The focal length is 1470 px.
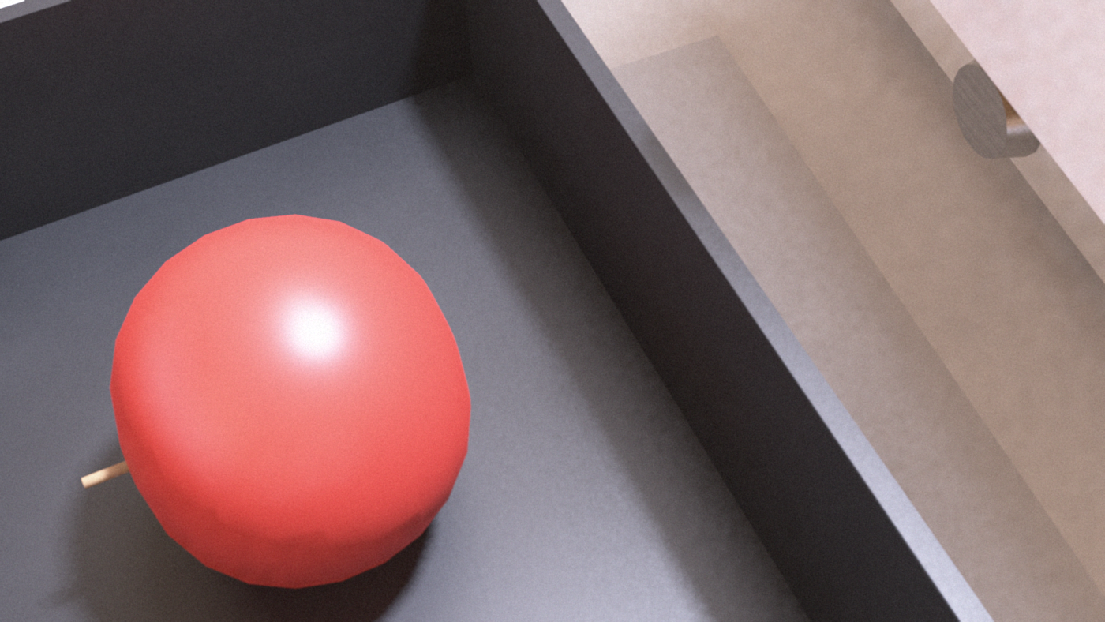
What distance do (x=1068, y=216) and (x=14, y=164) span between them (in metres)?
0.28

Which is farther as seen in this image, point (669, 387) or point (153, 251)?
point (153, 251)

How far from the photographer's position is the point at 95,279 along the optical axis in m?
0.40

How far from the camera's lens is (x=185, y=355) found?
293 mm

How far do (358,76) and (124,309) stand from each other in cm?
9.4

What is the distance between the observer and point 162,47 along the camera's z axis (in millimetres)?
385

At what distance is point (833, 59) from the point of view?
1.470 feet

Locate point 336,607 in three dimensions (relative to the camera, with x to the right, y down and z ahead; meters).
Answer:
(-0.050, 0.069, 0.344)

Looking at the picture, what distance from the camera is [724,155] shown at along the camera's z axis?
16.74 inches

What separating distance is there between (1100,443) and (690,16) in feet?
0.60

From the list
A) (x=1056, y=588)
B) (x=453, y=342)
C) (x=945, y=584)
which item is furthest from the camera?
(x=1056, y=588)

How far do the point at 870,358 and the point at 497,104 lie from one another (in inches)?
5.17

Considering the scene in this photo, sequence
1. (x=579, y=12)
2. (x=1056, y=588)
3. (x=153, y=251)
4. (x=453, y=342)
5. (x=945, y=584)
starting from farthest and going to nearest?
(x=579, y=12) > (x=153, y=251) > (x=1056, y=588) > (x=453, y=342) > (x=945, y=584)

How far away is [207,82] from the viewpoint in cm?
40.1

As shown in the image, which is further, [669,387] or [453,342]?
[669,387]

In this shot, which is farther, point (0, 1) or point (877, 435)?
point (0, 1)

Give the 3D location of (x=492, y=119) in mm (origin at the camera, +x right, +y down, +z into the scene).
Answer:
(-18, -56, 433)

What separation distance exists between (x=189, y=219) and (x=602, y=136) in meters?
0.13

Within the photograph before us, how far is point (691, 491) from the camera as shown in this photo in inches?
14.15

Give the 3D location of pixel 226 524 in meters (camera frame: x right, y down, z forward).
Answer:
(-0.066, 0.043, 0.296)

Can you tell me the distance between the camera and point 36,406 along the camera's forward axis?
0.38 meters

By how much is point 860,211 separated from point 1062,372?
71 millimetres

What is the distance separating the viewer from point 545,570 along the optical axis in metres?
0.35
